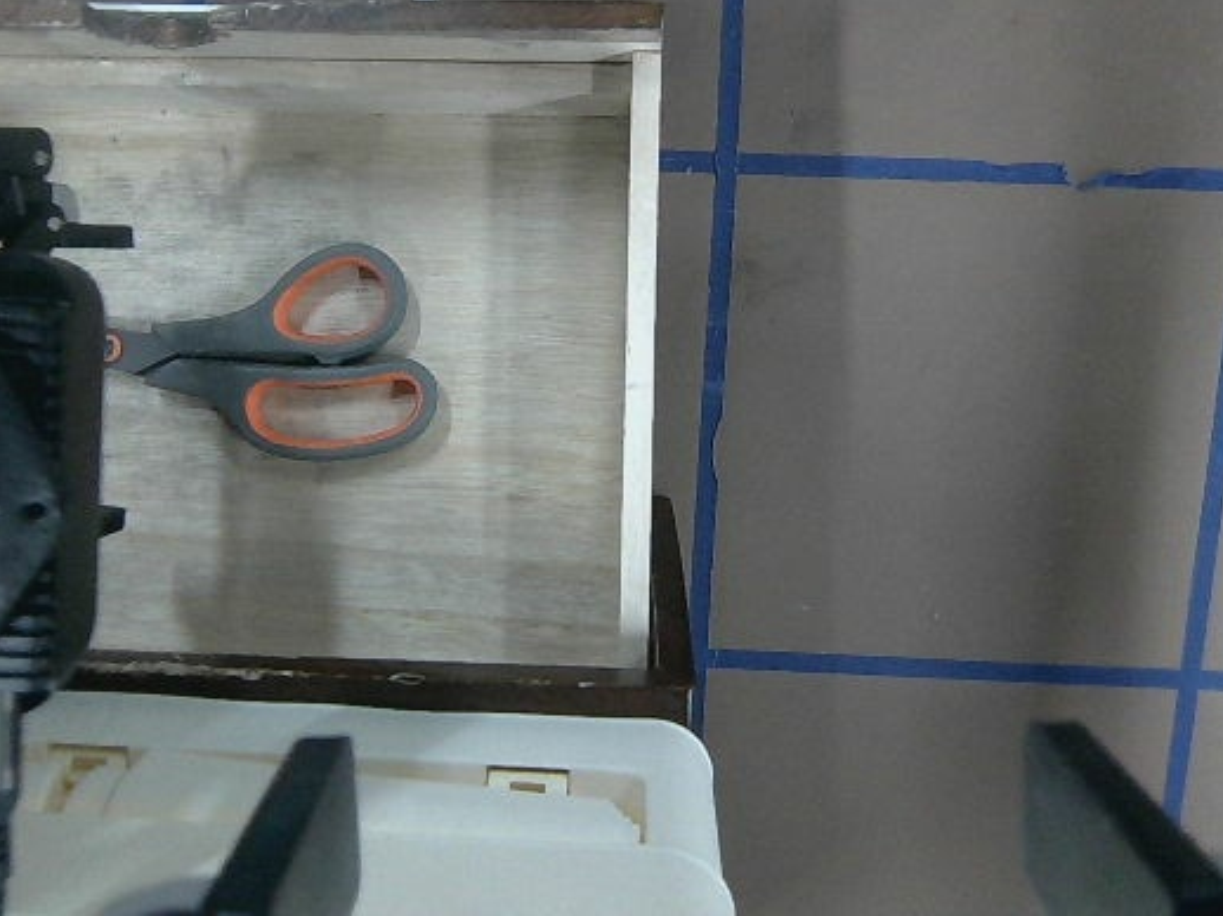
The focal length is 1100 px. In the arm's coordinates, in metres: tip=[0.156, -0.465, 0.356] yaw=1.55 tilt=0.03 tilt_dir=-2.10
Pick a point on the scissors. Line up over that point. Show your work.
Scissors: pixel (251, 360)
Where the gripper would land: (659, 483)
Offset right in the picture ≈ -0.145 m
Offset up in the picture ≈ 0.038 m
Picture right, in the arm's axes = (cos(yaw), sin(yaw)) = (cos(1.55), sin(1.55)) = (0.021, 1.000)
Picture up, in the arm's axes = (-sin(yaw), cos(yaw)) = (-1.000, 0.021)
Move = offset right × picture right + offset up × picture up = -0.145 × (0.021, 1.000) + 0.038 × (-1.000, 0.021) = (-0.041, -0.144) m
Target = tip + move = (0.156, -0.465) + (-0.041, -0.144) = (0.115, -0.609) m
Length of the move = √((-0.041)² + (-0.144)²) = 0.150 m
Lined up before moving (within 0.02 m)? 0.150 ≥ 0.02, so no
